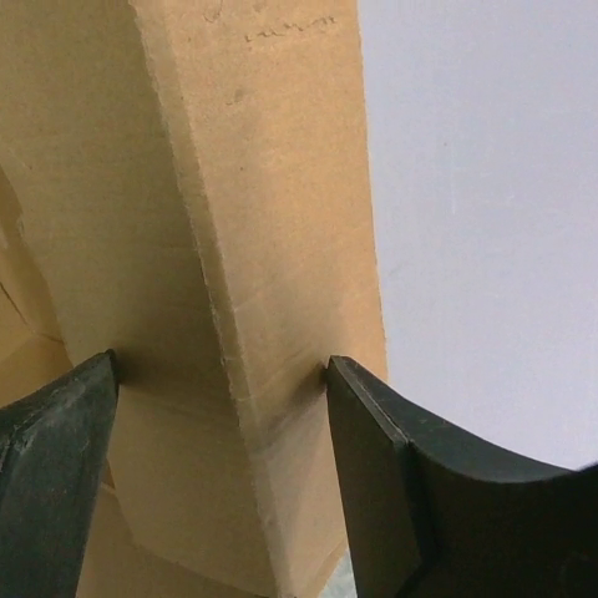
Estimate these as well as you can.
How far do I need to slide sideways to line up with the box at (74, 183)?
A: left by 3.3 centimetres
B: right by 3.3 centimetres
A: left by 3.3 centimetres
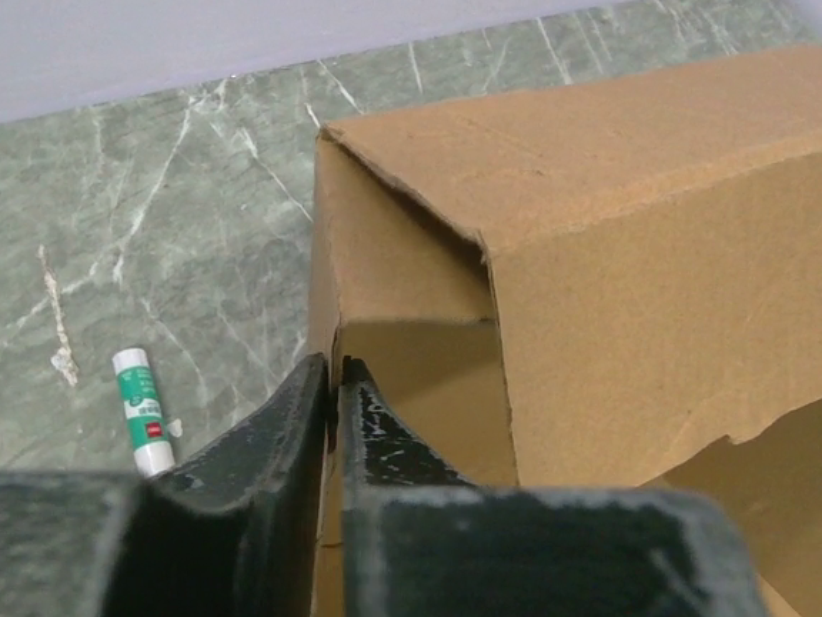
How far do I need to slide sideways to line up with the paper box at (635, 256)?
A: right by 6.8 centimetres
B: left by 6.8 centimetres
A: right by 6.8 centimetres
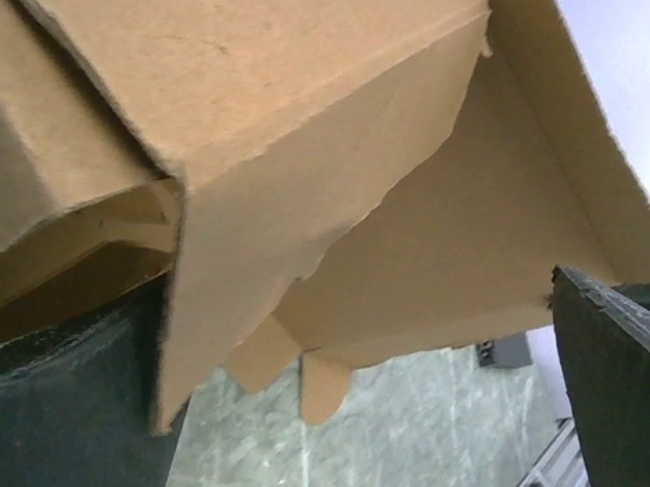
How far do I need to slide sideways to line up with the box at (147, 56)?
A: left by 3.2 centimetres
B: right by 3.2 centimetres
A: left by 3.2 centimetres
